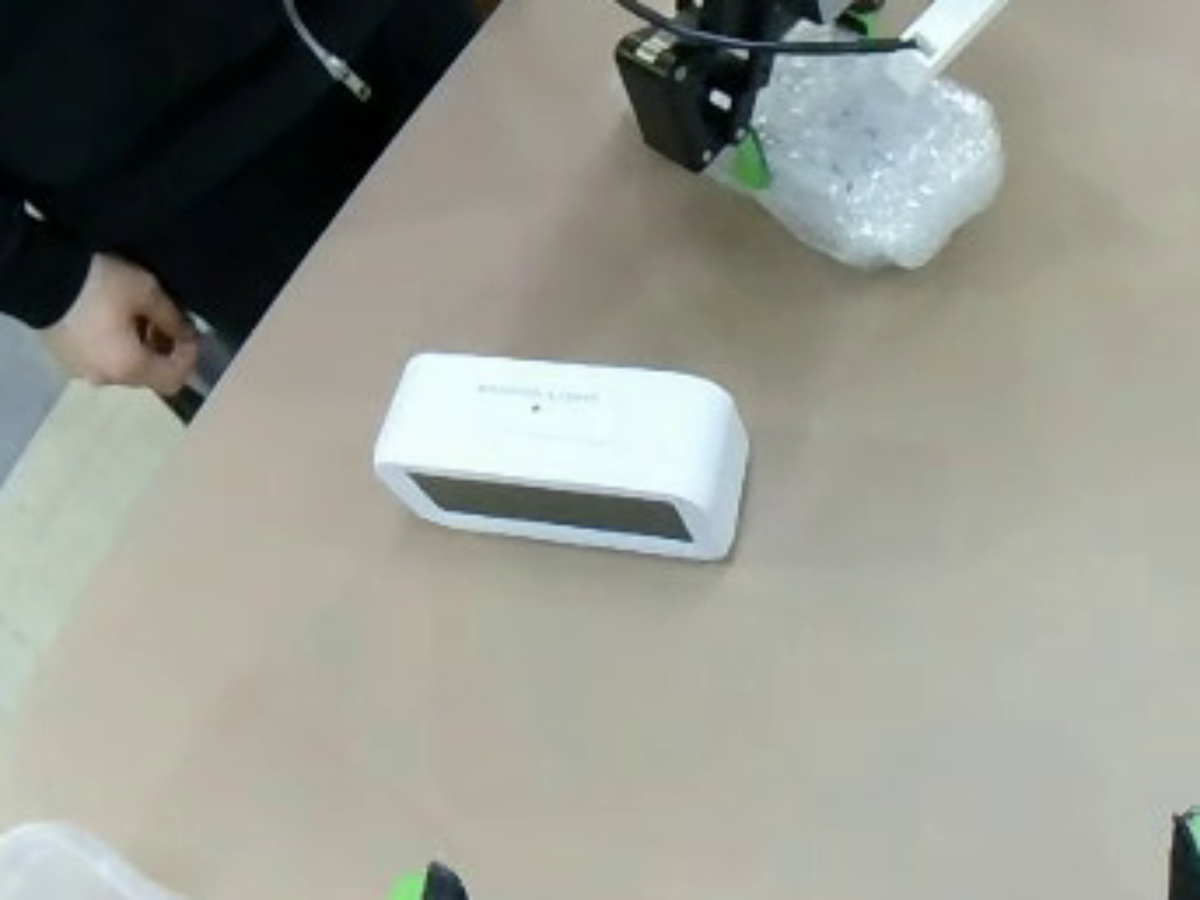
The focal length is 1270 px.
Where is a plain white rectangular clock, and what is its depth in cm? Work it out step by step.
Pixel: (565, 453)
Edge pixels: (381, 428), (742, 473)
Apparent size = sqrt((742 - 381)**2 + (473 - 428)**2) = 364 px
True size ~ 13.8 cm
Distance = focal length * true size / apparent size = 1270 * 13.8 / 364 = 48.1 cm
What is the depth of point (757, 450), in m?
0.515
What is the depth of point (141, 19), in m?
0.572
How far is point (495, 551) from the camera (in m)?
0.519
